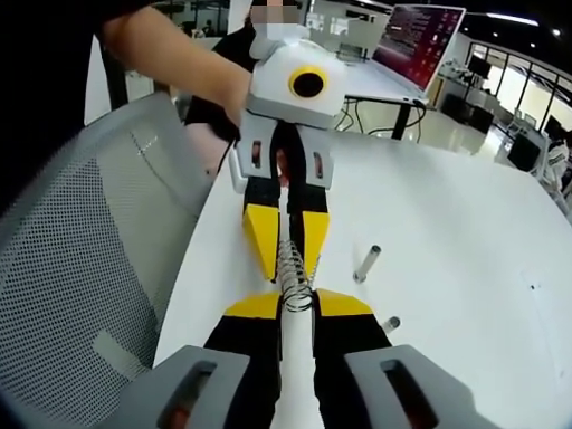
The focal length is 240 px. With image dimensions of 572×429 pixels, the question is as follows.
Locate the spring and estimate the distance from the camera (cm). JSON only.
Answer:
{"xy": [294, 270], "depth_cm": 13.9}

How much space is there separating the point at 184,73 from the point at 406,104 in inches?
16.68

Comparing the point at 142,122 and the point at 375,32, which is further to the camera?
the point at 375,32

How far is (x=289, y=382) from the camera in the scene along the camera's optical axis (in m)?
0.183

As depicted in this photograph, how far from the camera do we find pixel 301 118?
0.177m

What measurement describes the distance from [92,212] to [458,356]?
43.5cm

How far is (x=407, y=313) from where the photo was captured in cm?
24.0

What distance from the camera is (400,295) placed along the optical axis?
258mm

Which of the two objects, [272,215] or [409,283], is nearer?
[272,215]

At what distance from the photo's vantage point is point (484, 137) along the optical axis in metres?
3.328

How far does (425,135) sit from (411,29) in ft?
9.552

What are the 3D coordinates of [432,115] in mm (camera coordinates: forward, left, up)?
(3588, -2804, 1809)

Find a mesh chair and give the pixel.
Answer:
(80, 261)

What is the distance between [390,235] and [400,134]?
475 millimetres

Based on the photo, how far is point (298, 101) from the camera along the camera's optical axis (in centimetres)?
15.4

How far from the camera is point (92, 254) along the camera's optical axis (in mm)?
173

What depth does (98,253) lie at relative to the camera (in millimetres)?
181

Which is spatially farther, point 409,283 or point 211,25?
point 211,25

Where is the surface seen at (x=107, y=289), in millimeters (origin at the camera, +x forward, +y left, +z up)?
(179, 176, -81)
